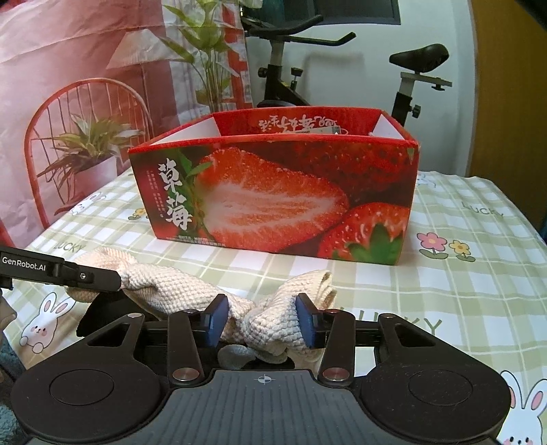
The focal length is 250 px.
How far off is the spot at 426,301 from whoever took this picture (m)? 0.194 m, roughly.
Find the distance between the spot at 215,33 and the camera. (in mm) About 738 mm.
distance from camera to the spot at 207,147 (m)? Close to 0.228 m.
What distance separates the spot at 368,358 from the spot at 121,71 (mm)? approx 847 mm
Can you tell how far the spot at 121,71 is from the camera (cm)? It's 54.6 cm away.
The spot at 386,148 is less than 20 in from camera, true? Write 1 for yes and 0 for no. 1
